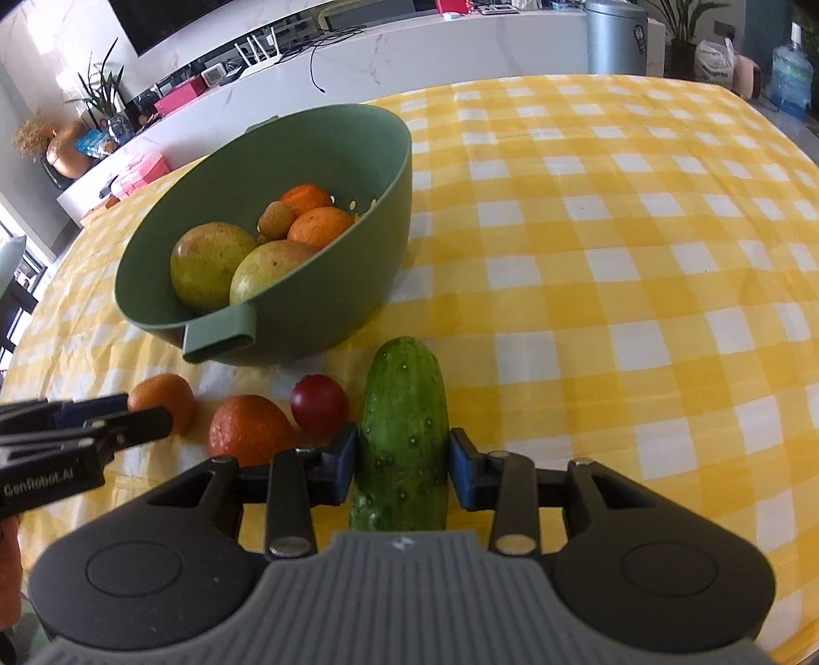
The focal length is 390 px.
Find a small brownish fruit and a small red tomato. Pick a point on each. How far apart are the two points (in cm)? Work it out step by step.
Small brownish fruit: pixel (276, 220), depth ~ 23.3 cm
Small red tomato: pixel (320, 404), depth ~ 17.5 cm
Difference across the image ~ 11.8 cm
Depth difference = 23.3 - 17.5 = 5.8 cm
Distance = sqrt(difference across the image**2 + depth difference**2) = sqrt(11.8**2 + 5.8**2) = 13.1 cm
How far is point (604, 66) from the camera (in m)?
1.018
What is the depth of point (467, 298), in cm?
21.2
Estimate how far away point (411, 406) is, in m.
0.131
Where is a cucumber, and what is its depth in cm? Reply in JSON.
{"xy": [402, 435], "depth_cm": 12.4}
